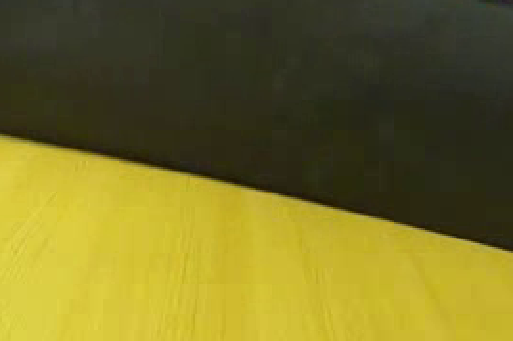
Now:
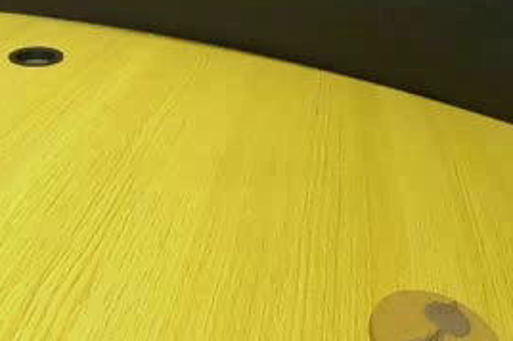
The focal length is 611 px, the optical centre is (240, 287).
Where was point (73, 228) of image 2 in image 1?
out of view
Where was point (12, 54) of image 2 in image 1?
out of view
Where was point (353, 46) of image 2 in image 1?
[216, 149]
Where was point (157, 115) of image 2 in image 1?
[19, 229]
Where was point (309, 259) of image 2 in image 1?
out of view
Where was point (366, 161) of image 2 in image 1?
[223, 270]
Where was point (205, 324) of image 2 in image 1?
out of view
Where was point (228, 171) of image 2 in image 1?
[83, 288]
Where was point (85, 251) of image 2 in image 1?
out of view
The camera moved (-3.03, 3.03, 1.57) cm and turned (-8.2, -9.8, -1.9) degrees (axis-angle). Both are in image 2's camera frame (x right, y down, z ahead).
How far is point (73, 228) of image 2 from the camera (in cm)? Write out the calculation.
Match in image 1: out of view, so can't triangulate
Estimated depth ≈ 36.2 cm
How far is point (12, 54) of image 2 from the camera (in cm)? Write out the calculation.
Match in image 1: out of view, so can't triangulate
Estimated depth ≈ 55.0 cm
